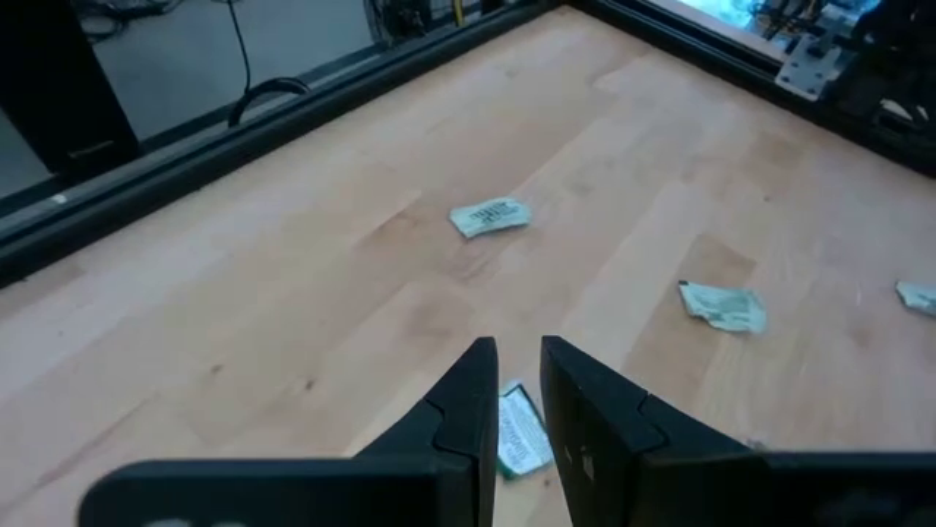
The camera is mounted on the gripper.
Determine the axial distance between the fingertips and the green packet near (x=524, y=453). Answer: 10.9 centimetres
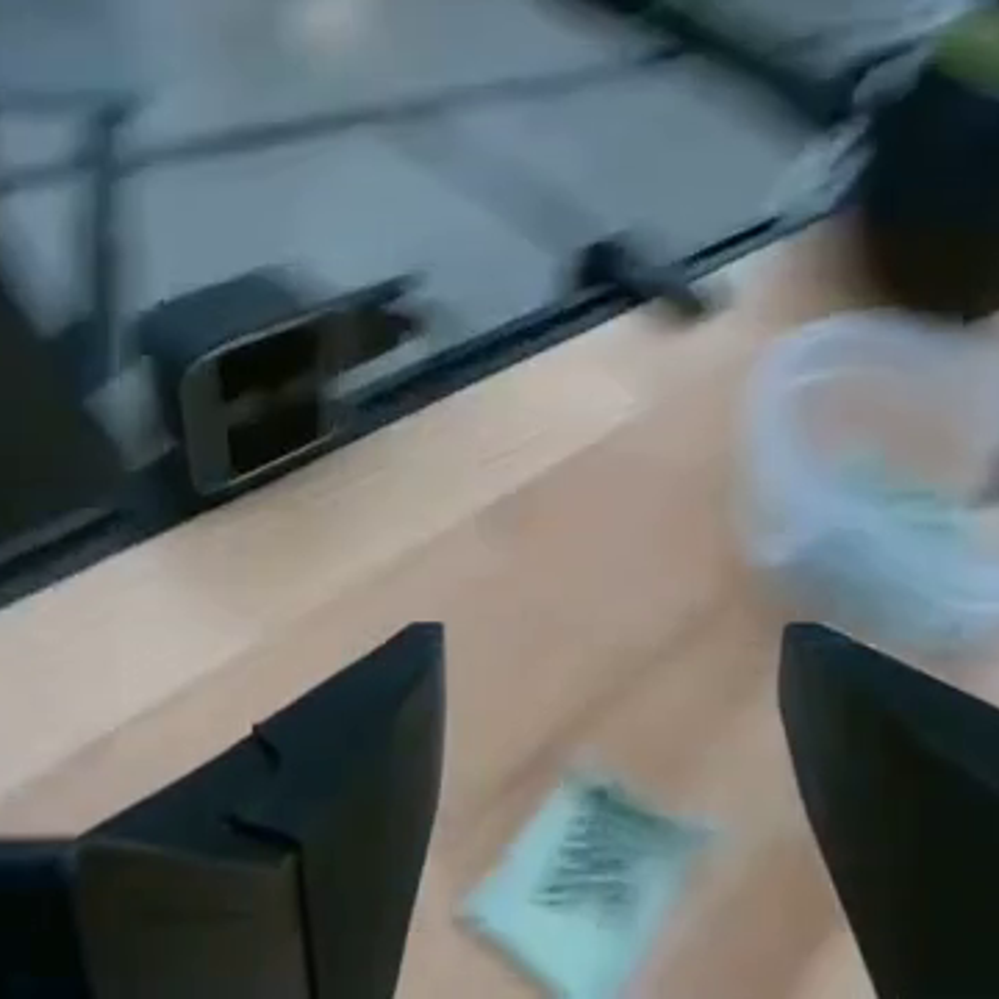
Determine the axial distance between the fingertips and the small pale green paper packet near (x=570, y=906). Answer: 5.0 centimetres
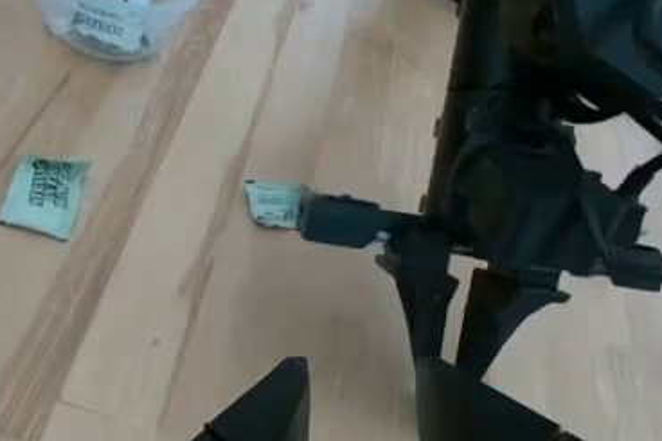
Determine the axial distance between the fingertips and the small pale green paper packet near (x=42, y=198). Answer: 19.8 centimetres
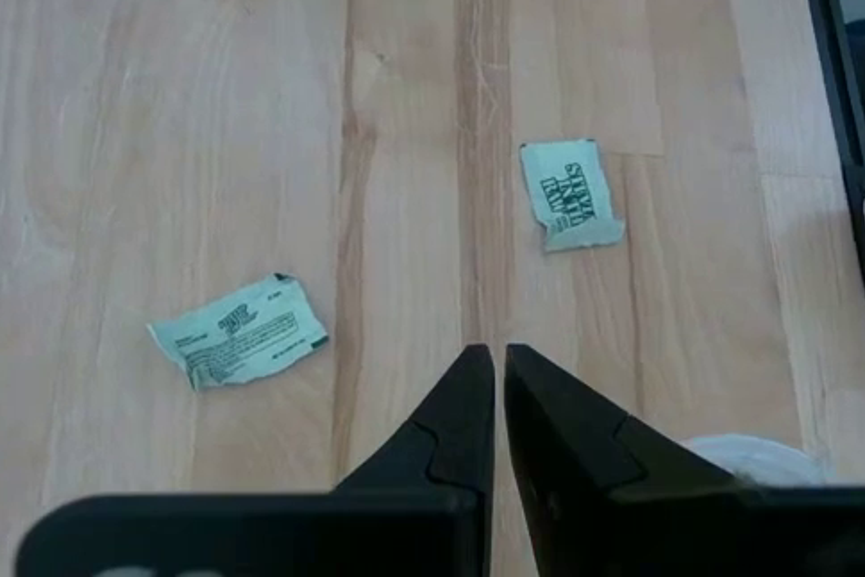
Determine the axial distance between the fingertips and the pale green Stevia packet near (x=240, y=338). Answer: 8.6 centimetres
